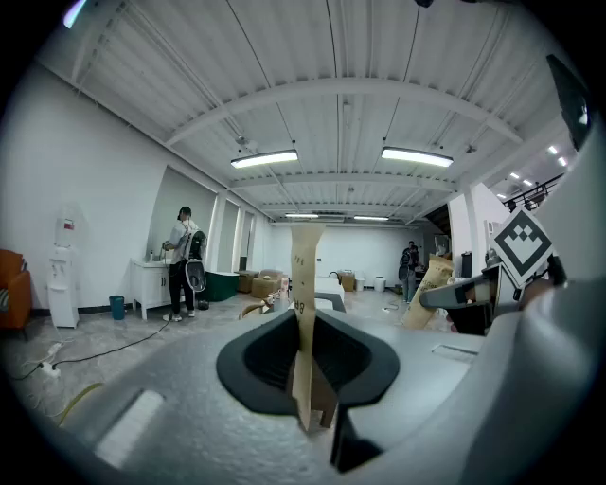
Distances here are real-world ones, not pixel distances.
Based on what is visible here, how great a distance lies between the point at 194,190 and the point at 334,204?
4.053 metres

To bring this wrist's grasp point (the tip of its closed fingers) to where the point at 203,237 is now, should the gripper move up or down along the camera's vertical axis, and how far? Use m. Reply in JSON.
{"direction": "up", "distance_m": 0.094}

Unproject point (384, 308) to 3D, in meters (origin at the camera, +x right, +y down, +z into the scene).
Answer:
(1.974, 1.633, 2.948)

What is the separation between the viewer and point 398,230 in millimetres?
5110

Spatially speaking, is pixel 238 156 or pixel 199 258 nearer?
pixel 199 258

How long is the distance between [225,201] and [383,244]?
5.703m

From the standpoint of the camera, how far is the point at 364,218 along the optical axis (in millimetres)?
4748

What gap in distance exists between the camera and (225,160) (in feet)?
8.508

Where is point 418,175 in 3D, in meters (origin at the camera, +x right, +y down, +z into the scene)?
(2.573, -1.417, 2.480)

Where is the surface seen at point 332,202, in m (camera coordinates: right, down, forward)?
(1.022, -1.254, 4.608)

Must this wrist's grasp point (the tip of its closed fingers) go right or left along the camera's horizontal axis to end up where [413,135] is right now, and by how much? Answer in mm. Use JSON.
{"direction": "right", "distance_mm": 1691}

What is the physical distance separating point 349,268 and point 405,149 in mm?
4467

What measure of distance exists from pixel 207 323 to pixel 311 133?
3.292m

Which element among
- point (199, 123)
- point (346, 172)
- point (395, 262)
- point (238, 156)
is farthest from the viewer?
point (395, 262)

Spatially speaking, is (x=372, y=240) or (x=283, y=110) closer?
(x=283, y=110)

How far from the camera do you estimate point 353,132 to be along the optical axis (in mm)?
1777

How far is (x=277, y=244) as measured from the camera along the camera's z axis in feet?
18.836

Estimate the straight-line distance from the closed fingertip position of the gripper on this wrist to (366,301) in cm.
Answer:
424.2

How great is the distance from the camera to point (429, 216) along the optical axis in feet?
13.449

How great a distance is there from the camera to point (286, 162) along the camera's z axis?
269.8 centimetres

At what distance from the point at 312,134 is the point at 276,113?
63.2 cm

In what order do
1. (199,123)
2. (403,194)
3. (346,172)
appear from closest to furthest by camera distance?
(199,123) → (346,172) → (403,194)

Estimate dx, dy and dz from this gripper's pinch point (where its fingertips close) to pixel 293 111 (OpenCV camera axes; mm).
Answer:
(-126, -1758, 1406)

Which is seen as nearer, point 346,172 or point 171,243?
point 171,243

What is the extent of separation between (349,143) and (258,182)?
7.455 feet

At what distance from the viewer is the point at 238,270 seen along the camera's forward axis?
4.355 meters

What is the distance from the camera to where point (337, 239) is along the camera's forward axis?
18.240 feet
